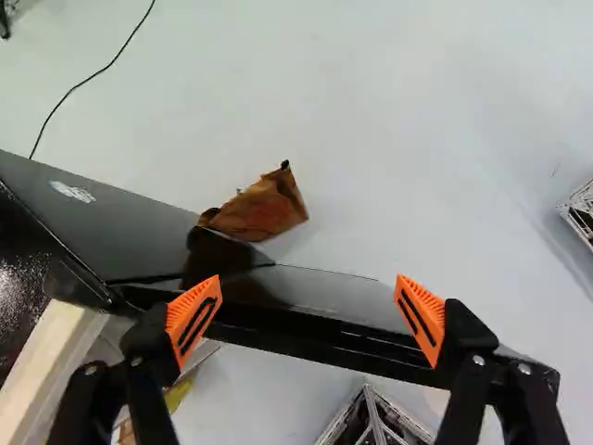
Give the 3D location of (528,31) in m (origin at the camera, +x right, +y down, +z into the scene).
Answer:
(1.128, -1.016, 1.057)

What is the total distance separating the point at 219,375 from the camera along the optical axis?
1.004 m

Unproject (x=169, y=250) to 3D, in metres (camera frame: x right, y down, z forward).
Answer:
(-0.273, 0.037, 0.442)

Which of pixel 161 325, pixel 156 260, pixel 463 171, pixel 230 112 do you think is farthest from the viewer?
pixel 230 112

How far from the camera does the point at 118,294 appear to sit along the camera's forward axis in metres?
0.249

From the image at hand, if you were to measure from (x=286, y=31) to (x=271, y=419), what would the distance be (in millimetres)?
1961

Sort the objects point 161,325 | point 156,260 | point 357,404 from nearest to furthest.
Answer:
1. point 161,325
2. point 156,260
3. point 357,404

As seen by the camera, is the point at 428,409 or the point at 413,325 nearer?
the point at 413,325

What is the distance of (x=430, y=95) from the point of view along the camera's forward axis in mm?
1086

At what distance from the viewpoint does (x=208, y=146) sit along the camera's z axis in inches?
47.26

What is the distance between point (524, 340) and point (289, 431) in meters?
1.067

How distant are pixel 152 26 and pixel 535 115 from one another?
2.208 meters

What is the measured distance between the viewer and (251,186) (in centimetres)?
78.8

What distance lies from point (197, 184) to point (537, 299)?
5.489 ft

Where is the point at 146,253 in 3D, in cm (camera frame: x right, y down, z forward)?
(-26.9, 3.6, 37.4)

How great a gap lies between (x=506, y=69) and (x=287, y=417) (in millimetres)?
1918

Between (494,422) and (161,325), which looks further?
(494,422)

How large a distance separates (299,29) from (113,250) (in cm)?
148.8

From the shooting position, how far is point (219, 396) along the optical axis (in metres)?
0.992

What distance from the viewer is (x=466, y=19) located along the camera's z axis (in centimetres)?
110.4

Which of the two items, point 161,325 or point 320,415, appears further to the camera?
point 320,415

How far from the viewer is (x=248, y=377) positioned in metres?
0.989

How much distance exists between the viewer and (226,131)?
1.199 metres
